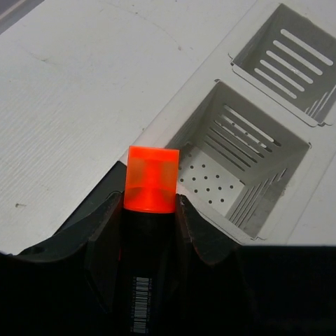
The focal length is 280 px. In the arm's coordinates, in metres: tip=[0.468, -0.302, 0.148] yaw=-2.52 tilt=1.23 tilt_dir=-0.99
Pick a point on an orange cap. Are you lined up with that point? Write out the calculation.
Orange cap: pixel (150, 182)
Going straight down, the gripper lands at: (148, 201)
Gap right in the image ~ -0.001 m
Gap up in the image ~ 0.004 m
Image right, in the arm's axes = (cos(yaw), sin(yaw)) = (cos(-2.52), sin(-2.52)) = (-0.813, -0.582)
Image up, in the arm's axes = (-sin(yaw), cos(yaw)) = (0.582, -0.813)
Move = gap right * image right + gap up * image up = -0.001 * (-0.813, -0.582) + 0.004 * (0.582, -0.813) = (0.003, -0.003) m
Target = tip + move = (0.468, -0.302) + (0.003, -0.003) = (0.471, -0.305) m
Distance to move = sqrt(0.003**2 + (-0.003)**2) = 0.004 m
Lined up (within 0.02 m)? 0.004 < 0.02, so yes
